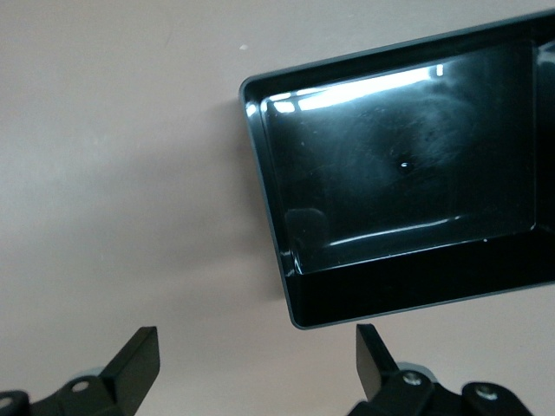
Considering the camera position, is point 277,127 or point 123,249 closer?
point 277,127

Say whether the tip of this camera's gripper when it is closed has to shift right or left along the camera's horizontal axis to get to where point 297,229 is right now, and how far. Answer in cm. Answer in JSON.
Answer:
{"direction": "right", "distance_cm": 3.3}

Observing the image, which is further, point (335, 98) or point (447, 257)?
point (447, 257)

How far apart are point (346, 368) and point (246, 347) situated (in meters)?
0.143

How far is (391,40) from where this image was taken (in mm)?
353

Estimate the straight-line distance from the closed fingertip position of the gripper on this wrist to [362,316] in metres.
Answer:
0.208

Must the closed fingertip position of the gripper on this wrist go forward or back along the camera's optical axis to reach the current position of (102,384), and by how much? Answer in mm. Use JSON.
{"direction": "back", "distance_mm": 56}

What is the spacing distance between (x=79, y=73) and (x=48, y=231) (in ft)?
0.641

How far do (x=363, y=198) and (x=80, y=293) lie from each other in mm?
383

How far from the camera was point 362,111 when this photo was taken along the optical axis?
372 millimetres

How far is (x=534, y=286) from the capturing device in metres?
0.334

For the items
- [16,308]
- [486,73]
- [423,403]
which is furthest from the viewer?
[16,308]

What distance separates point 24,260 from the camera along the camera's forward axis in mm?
423

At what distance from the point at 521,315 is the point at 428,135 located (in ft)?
0.917

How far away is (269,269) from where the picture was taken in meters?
0.426

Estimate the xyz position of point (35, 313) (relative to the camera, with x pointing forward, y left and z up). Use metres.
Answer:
(0.443, 0.325, -0.139)

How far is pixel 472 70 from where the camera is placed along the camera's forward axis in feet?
1.180

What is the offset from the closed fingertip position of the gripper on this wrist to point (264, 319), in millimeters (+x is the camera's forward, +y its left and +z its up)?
(281, 10, -86)

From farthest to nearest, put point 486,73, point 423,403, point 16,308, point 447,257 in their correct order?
point 16,308, point 447,257, point 486,73, point 423,403

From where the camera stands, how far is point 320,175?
392 millimetres

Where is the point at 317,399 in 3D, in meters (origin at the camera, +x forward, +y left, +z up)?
(0.479, -0.055, -0.275)

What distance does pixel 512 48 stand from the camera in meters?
0.353

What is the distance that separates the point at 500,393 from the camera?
0.304ft

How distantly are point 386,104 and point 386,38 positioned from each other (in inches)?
2.65

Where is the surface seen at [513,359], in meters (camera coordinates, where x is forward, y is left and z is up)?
(0.460, -0.324, -0.208)

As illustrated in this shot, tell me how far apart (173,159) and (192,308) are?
7.67 inches

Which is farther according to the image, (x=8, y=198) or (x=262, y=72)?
(x=8, y=198)
